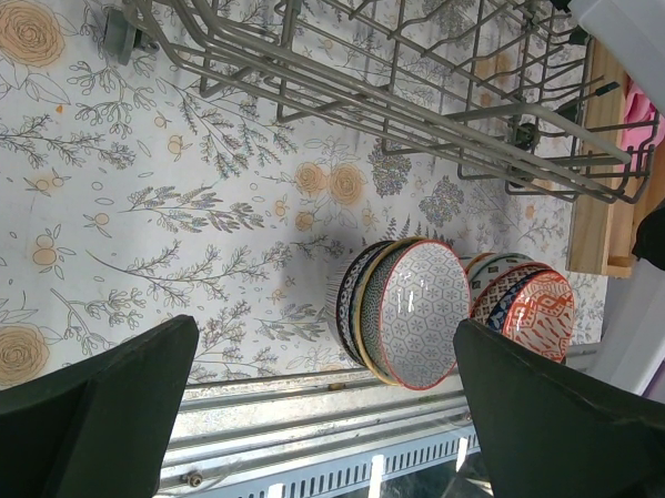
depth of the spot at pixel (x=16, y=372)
275mm

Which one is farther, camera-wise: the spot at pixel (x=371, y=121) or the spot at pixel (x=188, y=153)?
the spot at pixel (x=371, y=121)

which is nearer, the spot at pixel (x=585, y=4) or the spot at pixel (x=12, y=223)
the spot at pixel (x=12, y=223)

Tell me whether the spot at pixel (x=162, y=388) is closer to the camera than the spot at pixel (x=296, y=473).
yes

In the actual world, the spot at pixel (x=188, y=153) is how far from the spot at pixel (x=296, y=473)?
307mm

